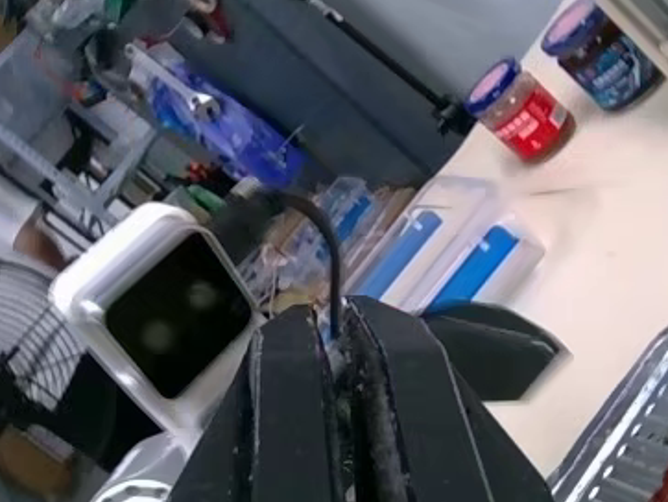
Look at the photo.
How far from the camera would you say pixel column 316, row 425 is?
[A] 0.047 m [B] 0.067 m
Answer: [B] 0.067 m
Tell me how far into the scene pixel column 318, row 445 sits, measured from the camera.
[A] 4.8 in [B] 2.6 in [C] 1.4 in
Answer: [B] 2.6 in
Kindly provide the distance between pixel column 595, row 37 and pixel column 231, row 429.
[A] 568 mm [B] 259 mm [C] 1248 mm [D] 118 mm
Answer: [A] 568 mm
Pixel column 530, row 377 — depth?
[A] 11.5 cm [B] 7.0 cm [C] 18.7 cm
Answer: [C] 18.7 cm
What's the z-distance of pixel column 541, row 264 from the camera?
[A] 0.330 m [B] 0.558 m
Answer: [B] 0.558 m
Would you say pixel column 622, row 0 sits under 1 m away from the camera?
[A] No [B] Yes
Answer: [B] Yes
